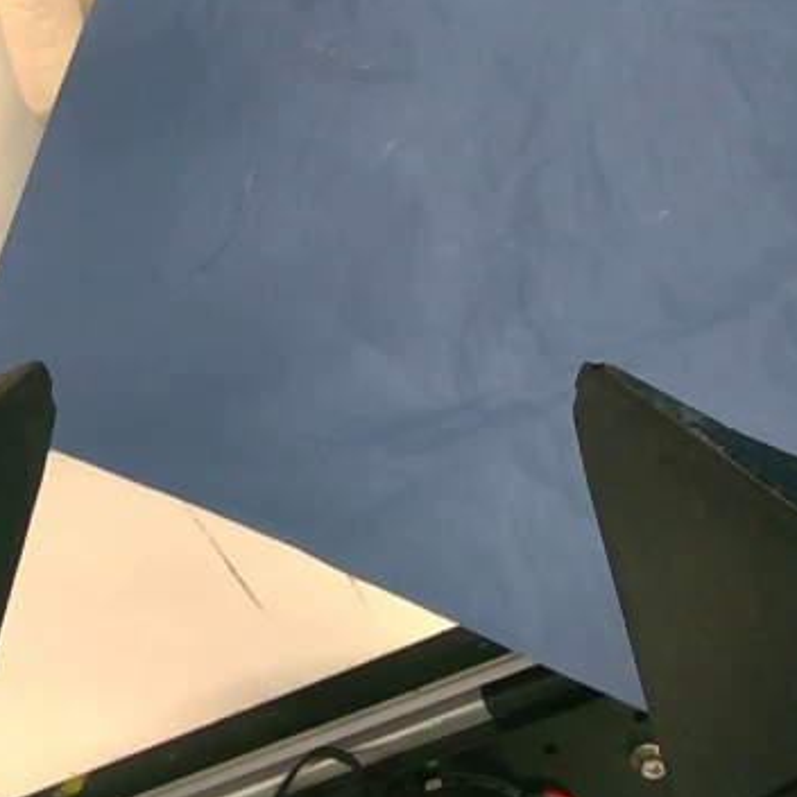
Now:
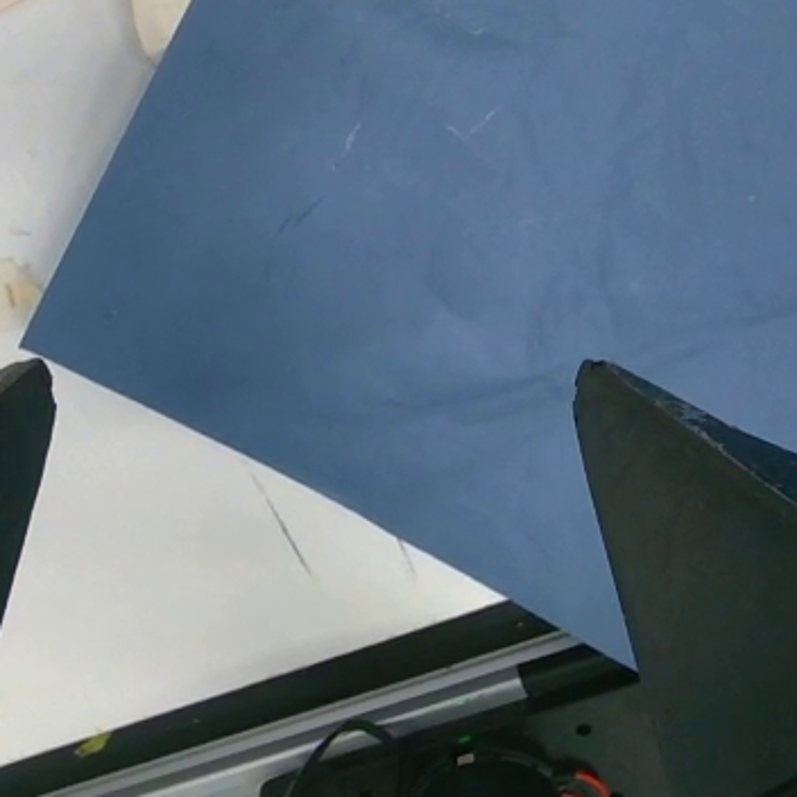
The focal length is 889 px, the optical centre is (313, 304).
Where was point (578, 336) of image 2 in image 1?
[504, 361]
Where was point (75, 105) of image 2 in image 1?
out of view
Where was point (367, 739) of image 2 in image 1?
[339, 767]
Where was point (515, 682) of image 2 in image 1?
[478, 704]
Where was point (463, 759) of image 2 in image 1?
[430, 785]
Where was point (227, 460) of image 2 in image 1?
[166, 505]
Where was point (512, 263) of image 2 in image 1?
[428, 294]
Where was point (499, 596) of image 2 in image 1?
[449, 623]
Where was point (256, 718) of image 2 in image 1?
[226, 753]
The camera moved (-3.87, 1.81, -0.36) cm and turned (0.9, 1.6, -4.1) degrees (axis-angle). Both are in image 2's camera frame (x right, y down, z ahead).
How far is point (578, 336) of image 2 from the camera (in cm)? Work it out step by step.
In image 1: (504, 361)
Lens distortion: small
Without the rotation = (504, 361) rotated by (-0.9, -1.6, 4.1) degrees = (473, 387)
Disparity in x = 473 - 578 = -105 px
Pixels from centre = 473 - 313 = 160 px
Depth = (focal length * move right - pixels from centre * move ahead) / disparity = (889 * (-3.87) - 160 * (-0.36)) / (-105) = (-3440.43 - (-57.6)) / (-105) = -3382.83 / (-105) = 32.2 cm
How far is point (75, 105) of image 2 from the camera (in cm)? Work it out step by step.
In image 1: out of view, so can't triangulate
Depth by eye ≈ 30.6 cm
